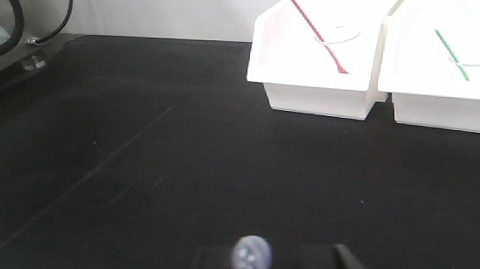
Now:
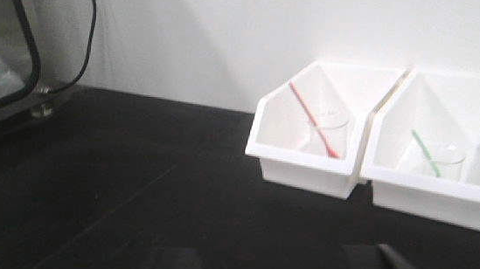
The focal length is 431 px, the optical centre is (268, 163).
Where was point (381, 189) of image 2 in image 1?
[403, 103]
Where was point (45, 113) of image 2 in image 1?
[37, 66]
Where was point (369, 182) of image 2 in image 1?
[389, 96]
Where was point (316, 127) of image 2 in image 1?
[324, 42]
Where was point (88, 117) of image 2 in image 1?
[82, 65]
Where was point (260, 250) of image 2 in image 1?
[271, 183]
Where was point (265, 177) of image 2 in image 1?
[272, 105]
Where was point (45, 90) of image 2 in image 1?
[33, 40]
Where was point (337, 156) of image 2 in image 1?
[349, 72]
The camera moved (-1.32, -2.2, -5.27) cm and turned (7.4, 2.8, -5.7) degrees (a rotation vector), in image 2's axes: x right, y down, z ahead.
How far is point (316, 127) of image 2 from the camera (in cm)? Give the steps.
Same point in image 1: (324, 42)
Lens distortion: small
With the camera's turn undone = (324, 42) rotated by (-7.4, -2.8, 5.7) degrees = (310, 106)
Shift in y = 106 - 127 = -21 px
Pixels from centre = 106 - 163 = -57 px
Depth = (focal length · move down - pixels from centre · move ahead) / shift = (431 · (-2.2) - (-57) · (-5.27)) / (-21) = (-948.2 - 300.39) / (-21) = -1248.59 / (-21) = 59.5 cm
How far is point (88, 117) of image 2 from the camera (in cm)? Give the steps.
Same point in image 1: (82, 65)
Lens distortion: small
With the camera's turn undone = (82, 65) rotated by (-7.4, -2.8, 5.7) degrees = (69, 102)
Shift in x = 69 - 88 = -19 px
Pixels from centre = 69 - 268 = -199 px
Depth = (focal length · move right - pixels from centre · move ahead) / shift = (431 · (-1.32) - (-199) · (-5.27)) / (-19) = (-568.92 - 1048.73) / (-19) = -1617.65 / (-19) = 85.1 cm
